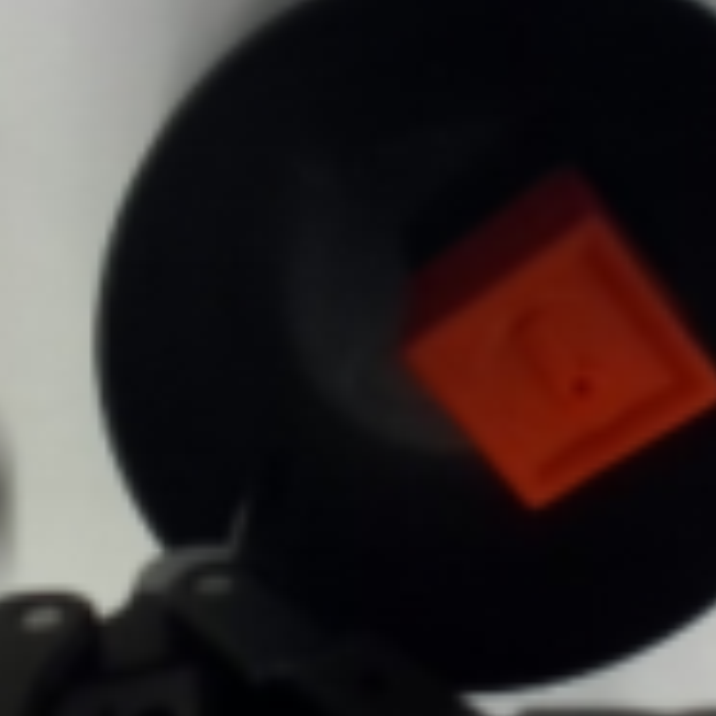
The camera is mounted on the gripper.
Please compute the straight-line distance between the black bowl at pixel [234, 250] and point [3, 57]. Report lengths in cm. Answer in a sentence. The actual distance between the black bowl at pixel [234, 250] and point [3, 57] is close to 7.9 centimetres.
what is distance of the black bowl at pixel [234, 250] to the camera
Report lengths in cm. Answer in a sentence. Looking through the camera, the black bowl at pixel [234, 250] is about 24.7 centimetres away.
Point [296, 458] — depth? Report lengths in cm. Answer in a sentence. The estimated depth of point [296, 458] from the camera is 26.6 centimetres.
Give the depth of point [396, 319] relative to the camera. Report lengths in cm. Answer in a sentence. Along the camera's viewing axis, point [396, 319] is 26.4 centimetres out.
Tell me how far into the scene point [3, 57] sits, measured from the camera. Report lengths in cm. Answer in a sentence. Point [3, 57] is at a depth of 24.7 centimetres.
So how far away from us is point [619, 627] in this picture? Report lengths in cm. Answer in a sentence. The distance between the camera and point [619, 627] comes out to 24.0 centimetres.
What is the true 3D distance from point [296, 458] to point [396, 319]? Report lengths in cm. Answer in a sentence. From point [296, 458] to point [396, 319] it is 4.9 centimetres.
